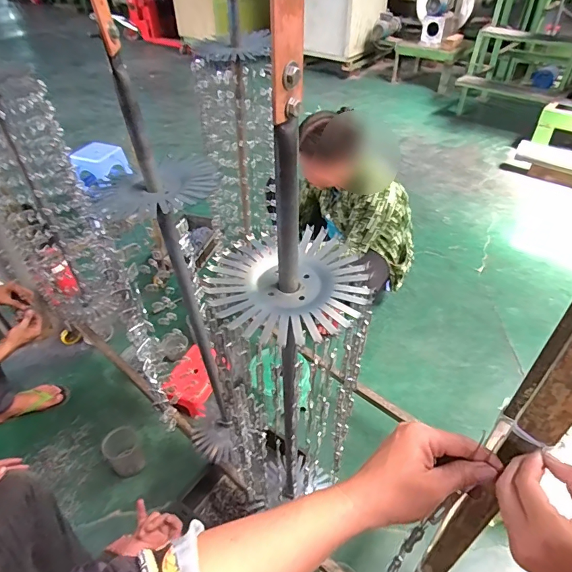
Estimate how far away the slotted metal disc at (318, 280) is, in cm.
53.8
